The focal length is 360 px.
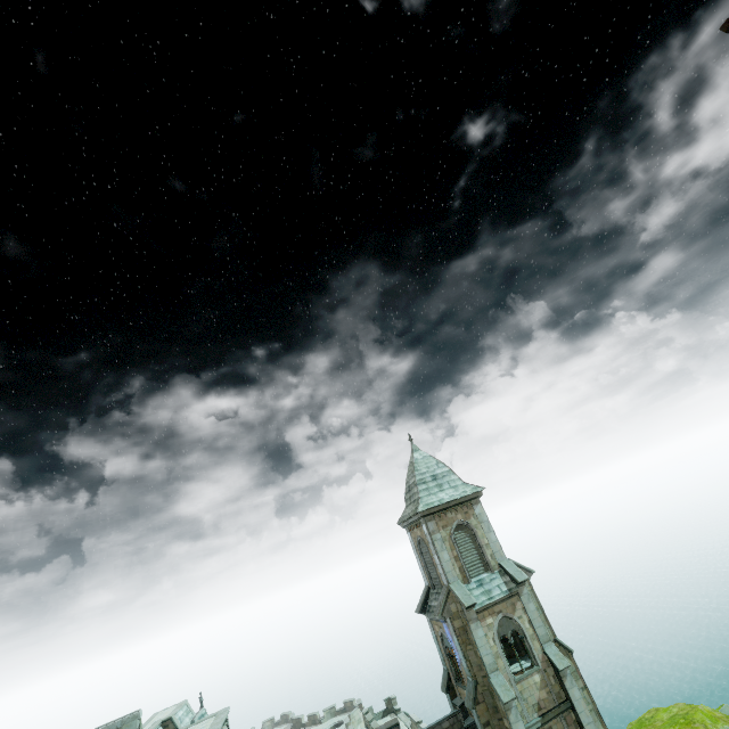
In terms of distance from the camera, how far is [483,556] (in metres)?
26.1

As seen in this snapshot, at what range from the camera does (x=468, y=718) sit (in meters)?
23.5

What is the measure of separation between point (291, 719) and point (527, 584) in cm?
6562

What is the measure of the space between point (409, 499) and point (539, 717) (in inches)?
570

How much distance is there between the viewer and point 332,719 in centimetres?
6084

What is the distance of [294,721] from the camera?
63.0 metres

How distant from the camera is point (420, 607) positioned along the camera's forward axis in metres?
27.2

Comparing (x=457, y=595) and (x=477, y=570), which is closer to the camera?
(x=457, y=595)

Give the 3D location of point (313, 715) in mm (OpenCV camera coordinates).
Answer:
(-8548, 59260, 61469)

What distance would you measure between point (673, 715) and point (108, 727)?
98.8 ft

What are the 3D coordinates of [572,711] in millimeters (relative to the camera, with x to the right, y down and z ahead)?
(12306, 20533, 21578)

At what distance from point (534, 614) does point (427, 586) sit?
24.9 ft

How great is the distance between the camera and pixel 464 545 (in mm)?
26250

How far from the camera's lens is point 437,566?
2580 cm

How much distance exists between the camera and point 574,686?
21.8 metres

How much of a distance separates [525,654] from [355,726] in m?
45.6

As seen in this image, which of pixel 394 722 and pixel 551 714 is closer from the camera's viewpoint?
pixel 551 714

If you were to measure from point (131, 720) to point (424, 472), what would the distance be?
22289 millimetres

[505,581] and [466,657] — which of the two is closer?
[466,657]

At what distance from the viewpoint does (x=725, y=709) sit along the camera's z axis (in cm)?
2003

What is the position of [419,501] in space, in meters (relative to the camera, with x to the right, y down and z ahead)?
(4.14, 10.28, 27.30)
